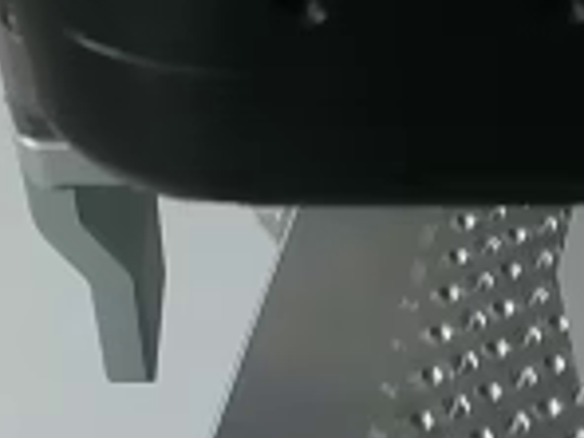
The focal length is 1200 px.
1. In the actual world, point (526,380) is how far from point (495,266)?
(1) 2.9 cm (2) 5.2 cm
(2)
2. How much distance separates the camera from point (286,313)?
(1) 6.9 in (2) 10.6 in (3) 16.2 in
(3)
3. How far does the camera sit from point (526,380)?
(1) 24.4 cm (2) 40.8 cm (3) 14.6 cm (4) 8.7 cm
(2)
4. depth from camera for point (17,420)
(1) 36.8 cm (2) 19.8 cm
(1)
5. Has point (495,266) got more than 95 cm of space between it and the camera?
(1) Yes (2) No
(2)
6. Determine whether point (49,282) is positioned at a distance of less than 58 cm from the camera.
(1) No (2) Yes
(2)
